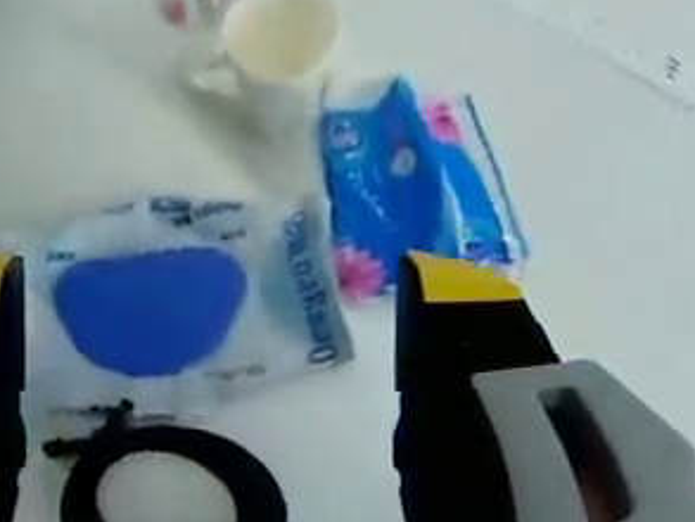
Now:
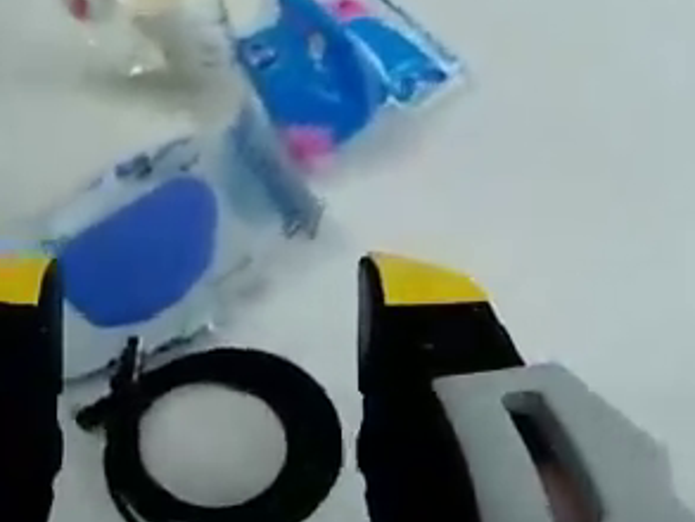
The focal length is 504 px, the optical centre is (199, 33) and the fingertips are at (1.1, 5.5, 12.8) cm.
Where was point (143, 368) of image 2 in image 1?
[128, 428]
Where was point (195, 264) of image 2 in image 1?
[205, 344]
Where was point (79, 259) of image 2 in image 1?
[84, 287]
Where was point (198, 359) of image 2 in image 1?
[178, 432]
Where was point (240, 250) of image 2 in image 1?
[257, 352]
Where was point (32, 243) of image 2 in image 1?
[37, 250]
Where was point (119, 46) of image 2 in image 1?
[193, 49]
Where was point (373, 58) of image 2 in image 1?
[454, 205]
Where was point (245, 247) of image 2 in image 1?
[263, 353]
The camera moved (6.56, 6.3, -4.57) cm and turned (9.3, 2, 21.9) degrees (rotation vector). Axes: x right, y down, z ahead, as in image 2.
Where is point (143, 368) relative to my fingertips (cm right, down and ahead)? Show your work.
In image 1: (128, 428)
Lens distortion: too large to triangulate
Depth ~ 20.6 cm
Right of the camera ~ -2.8 cm
Down from the camera ~ 16.5 cm
Offset = (right, down, depth) - fingertips = (-2.8, 16.5, 20.6) - (1.1, 5.5, 12.8) = (-3.9, 11.0, 7.8) cm
Would closing now pinch that exact spot? no
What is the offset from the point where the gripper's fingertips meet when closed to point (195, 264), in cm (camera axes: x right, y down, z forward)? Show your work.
In image 1: (205, 344)
Lens distortion: too large to triangulate
Depth ~ 24.1 cm
Right of the camera ~ -0.2 cm
Down from the camera ~ 12.0 cm
Offset = (right, down, depth) - fingertips = (-0.2, 12.0, 24.1) - (1.1, 5.5, 12.8) = (-1.3, 6.5, 11.3) cm
Would closing now pinch that exact spot? no
